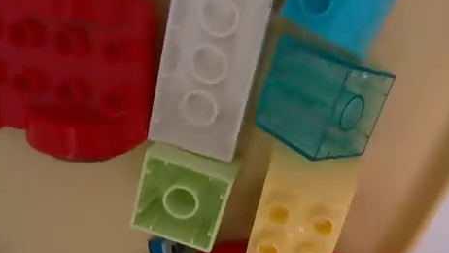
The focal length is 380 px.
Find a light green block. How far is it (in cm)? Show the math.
Position in the image: (183, 198)
Edge pixels: (139, 180), (224, 209)
Size in the image = sqrt((224 - 139)^2 + (209 - 180)^2) = 90 px
Physical size ≈ 3.2 cm
Depth = focal length * physical size / size in the image = 380 * 3.2 / 90 = 13.5 cm
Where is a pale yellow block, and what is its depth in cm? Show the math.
Position in the image: (304, 212)
Edge pixels: (261, 198), (345, 219)
Size in the image = sqrt((345 - 261)^2 + (219 - 198)^2) = 87 px
Physical size ≈ 3.2 cm
Depth = focal length * physical size / size in the image = 380 * 3.2 / 87 = 14.0 cm
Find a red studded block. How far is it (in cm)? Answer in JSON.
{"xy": [77, 56], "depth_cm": 12.4}
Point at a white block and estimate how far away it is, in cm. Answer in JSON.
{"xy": [215, 37], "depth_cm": 12.5}
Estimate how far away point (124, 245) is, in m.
0.17
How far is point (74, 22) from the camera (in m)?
0.12
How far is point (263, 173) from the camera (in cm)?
15.5
